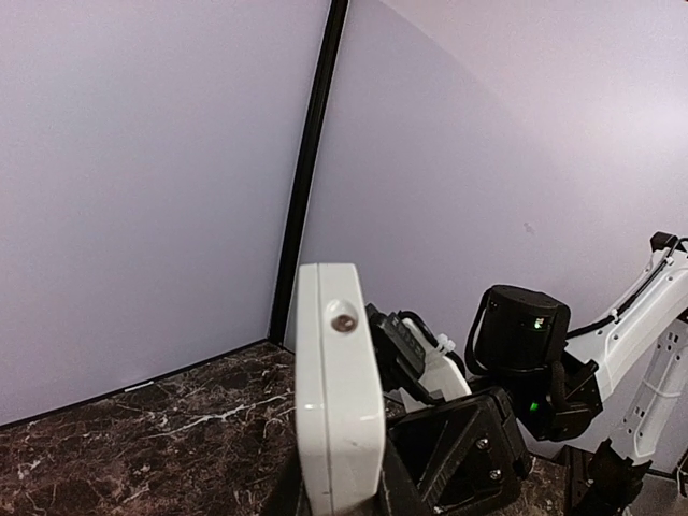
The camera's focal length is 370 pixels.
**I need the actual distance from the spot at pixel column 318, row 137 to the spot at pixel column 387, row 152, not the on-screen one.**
18.1 cm

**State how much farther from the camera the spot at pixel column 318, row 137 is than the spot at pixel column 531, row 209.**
22.6 cm

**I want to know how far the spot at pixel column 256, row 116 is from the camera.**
68.7 cm

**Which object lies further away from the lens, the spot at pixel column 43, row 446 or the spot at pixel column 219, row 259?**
the spot at pixel column 219, row 259

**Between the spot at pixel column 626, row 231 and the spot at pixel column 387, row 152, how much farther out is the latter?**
23.8 cm

